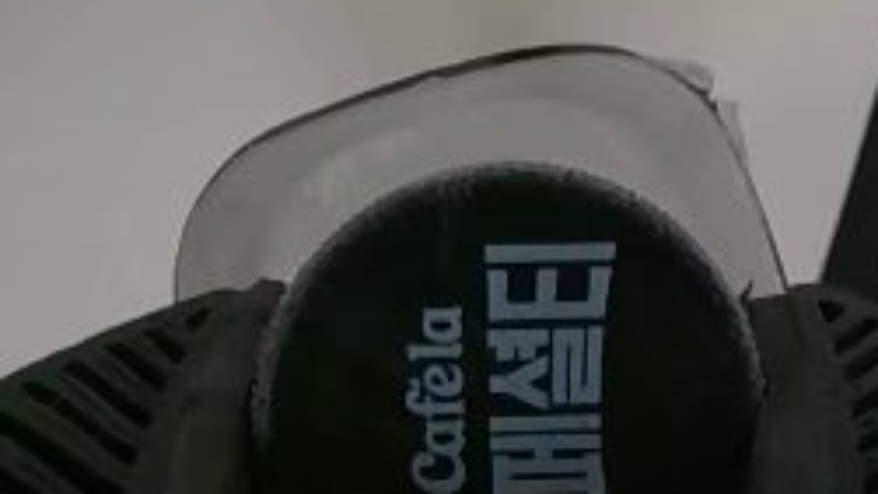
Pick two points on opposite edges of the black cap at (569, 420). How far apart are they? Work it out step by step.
Real size ≈ 3.6 cm
Edge pixels: (257, 420), (753, 420)
Size in the image = 753 − 257 = 496 px
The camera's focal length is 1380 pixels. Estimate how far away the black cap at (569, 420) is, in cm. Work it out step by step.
Distance from the camera = focal length × real size ÷ size in the image = 1380 × 3.6 ÷ 496 = 10.0 cm
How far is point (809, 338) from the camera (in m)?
0.109
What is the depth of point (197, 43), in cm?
35.7
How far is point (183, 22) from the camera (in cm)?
35.8
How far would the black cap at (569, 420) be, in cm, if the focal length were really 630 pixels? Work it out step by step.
Distance from the camera = focal length × real size ÷ size in the image = 630 × 3.6 ÷ 496 = 4.6 cm
